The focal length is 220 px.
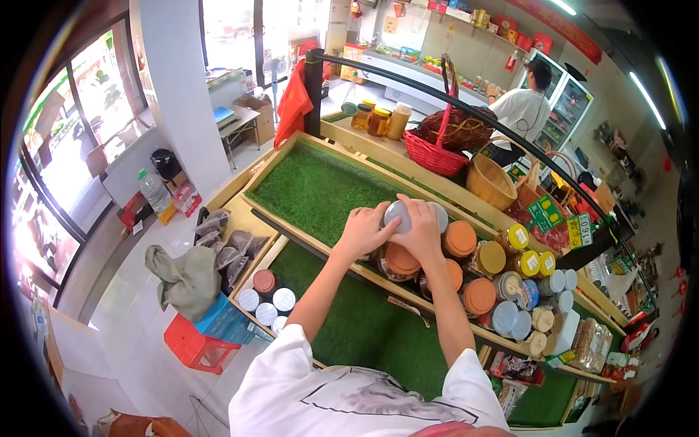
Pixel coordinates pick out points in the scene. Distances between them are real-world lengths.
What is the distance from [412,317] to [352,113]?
2.800ft

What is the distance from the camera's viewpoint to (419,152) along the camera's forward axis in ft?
2.34

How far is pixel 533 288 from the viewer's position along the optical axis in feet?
1.67

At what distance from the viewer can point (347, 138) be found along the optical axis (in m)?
0.82

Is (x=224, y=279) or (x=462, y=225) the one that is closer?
(x=462, y=225)

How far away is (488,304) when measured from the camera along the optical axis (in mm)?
470

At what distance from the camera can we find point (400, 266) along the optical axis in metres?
0.52

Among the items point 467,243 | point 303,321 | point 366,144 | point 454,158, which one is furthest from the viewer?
point 366,144

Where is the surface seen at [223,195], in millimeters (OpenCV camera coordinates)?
(-778, -142, 1149)

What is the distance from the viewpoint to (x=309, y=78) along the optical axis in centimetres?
60.8

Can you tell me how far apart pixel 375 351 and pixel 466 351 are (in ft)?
1.92

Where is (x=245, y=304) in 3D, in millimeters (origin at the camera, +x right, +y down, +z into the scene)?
(-449, 348, 789)

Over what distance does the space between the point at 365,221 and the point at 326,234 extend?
0.22 meters

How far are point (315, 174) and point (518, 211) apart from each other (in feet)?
2.65

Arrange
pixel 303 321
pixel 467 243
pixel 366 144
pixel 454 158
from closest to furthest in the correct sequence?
1. pixel 303 321
2. pixel 467 243
3. pixel 454 158
4. pixel 366 144

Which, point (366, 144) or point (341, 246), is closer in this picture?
point (341, 246)

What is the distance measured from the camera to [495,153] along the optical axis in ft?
4.91

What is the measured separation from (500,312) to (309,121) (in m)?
0.86

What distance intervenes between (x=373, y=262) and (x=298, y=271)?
49.8 centimetres

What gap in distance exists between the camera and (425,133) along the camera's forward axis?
73.7 centimetres

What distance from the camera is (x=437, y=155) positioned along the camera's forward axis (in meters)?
0.67

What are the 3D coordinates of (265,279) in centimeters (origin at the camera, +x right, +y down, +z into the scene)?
(-35.9, 24.1, 82.0)

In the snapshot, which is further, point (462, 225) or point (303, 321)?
point (462, 225)
